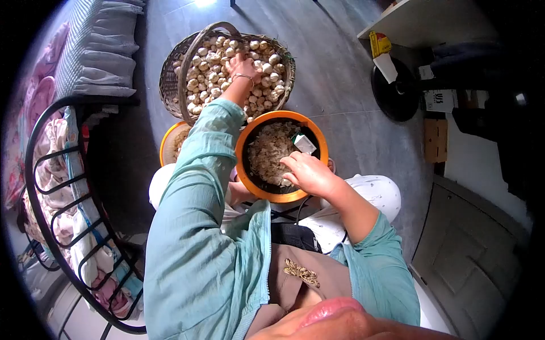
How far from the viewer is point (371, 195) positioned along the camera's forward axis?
0.372 metres

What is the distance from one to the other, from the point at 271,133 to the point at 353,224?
37.3cm

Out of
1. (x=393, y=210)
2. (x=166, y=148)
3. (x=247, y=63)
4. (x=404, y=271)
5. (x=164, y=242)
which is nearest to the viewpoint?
(x=164, y=242)

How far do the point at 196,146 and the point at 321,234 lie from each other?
0.366m

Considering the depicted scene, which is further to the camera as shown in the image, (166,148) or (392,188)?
(166,148)

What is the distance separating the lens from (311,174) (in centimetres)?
35.2

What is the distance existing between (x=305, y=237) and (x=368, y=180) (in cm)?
21.9

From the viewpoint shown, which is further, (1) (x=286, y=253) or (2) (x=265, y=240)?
(1) (x=286, y=253)

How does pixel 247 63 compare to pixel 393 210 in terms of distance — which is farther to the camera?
pixel 247 63

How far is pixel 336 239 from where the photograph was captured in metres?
0.410

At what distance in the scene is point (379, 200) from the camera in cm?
35.8

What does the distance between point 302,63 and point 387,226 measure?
0.682 meters

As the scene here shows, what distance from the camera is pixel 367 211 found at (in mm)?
320

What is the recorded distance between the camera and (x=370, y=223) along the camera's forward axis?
323 millimetres

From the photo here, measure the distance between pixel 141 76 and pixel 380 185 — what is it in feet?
3.628

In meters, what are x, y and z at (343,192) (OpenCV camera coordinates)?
(0.142, 0.033, 0.326)

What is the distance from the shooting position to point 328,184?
13.06 inches

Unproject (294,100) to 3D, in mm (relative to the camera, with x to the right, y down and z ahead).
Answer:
(94, -315, 682)

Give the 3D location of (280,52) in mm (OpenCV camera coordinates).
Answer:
(30, -414, 477)

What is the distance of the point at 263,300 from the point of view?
0.135m

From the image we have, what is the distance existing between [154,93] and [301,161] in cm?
79.9

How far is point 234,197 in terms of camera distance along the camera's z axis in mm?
564

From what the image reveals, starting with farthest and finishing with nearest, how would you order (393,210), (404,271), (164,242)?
(393,210), (404,271), (164,242)
